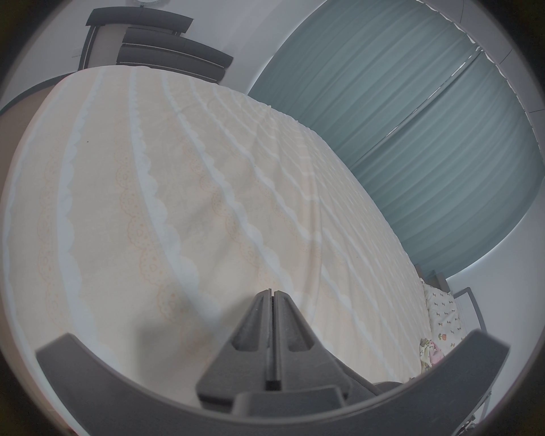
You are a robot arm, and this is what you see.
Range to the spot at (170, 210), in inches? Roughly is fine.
4 in
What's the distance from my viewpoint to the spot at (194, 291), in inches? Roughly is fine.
4 in
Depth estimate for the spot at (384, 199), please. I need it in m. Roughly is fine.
1.20 m
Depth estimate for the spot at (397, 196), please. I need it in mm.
1117 mm
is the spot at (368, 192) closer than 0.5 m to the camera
no
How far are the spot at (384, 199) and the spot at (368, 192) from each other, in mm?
167 mm
